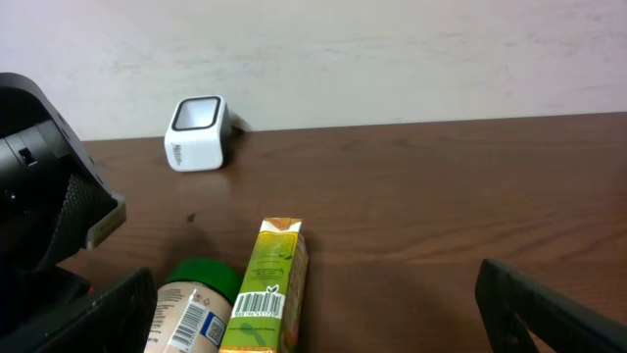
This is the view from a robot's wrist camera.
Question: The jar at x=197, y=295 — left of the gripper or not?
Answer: Yes.

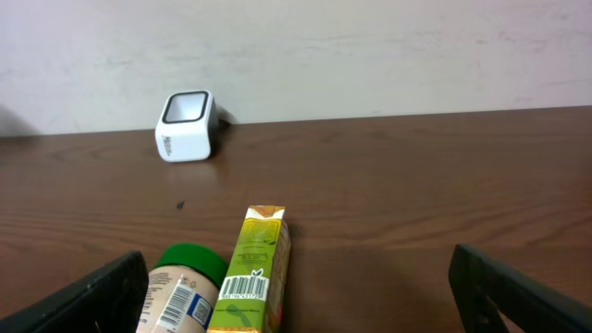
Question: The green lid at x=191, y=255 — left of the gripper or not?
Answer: Yes.

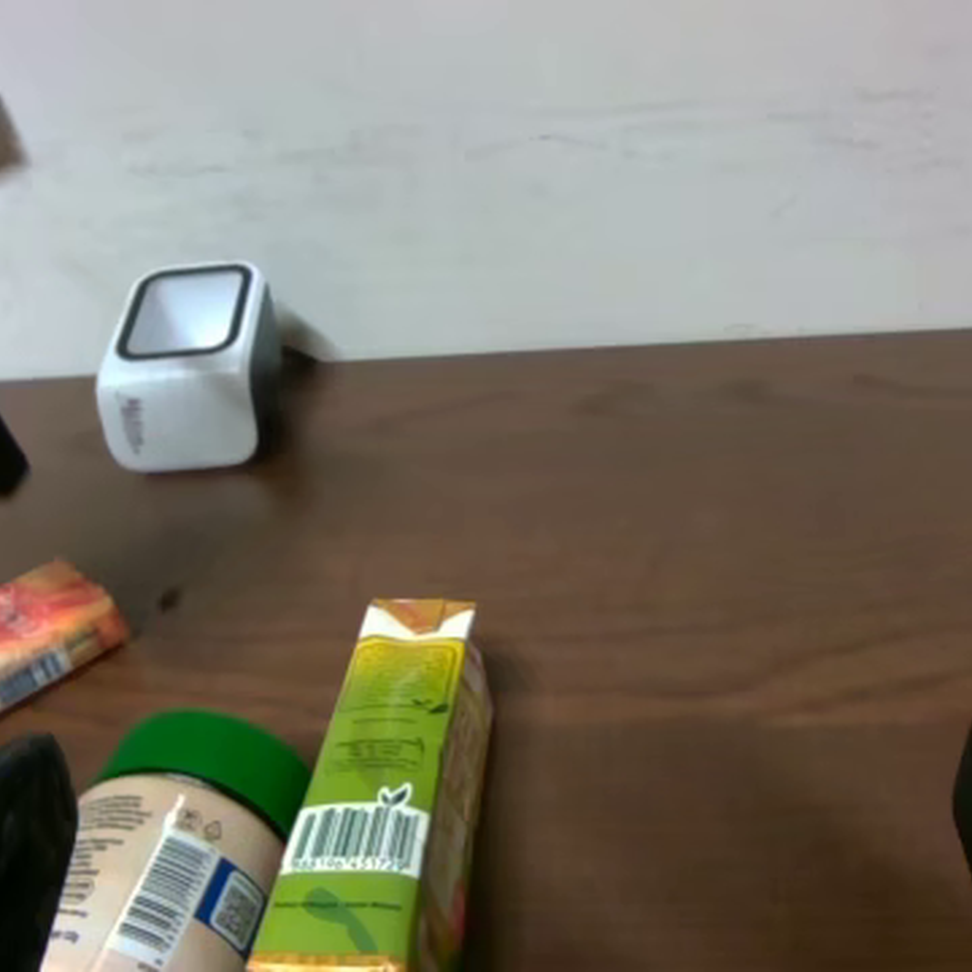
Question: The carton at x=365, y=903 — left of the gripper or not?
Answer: Yes.

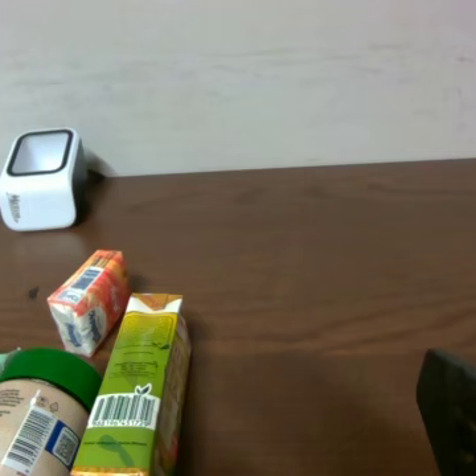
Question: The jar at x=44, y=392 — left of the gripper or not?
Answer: Yes.

